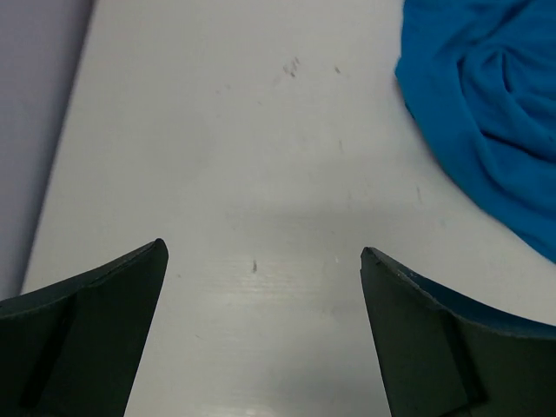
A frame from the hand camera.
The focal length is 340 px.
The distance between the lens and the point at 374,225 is 0.307 meters.
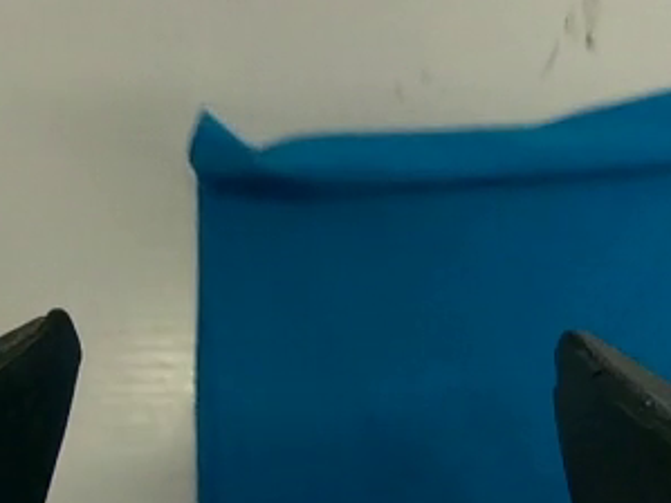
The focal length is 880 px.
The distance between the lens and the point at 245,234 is 0.322 meters.
